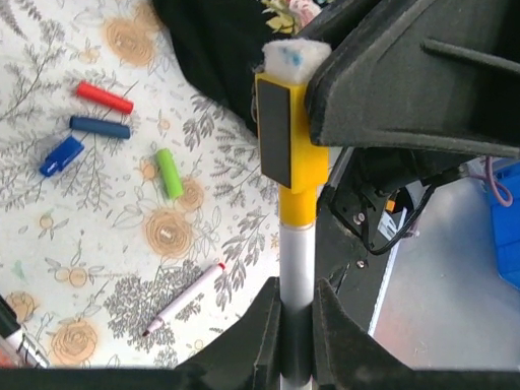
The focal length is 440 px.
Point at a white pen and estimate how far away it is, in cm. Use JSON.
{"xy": [208, 277], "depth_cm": 35.7}
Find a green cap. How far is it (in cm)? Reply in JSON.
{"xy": [164, 155], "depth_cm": 35.6}
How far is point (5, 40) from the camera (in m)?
0.304
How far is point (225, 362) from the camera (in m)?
0.076
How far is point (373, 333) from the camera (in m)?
0.483
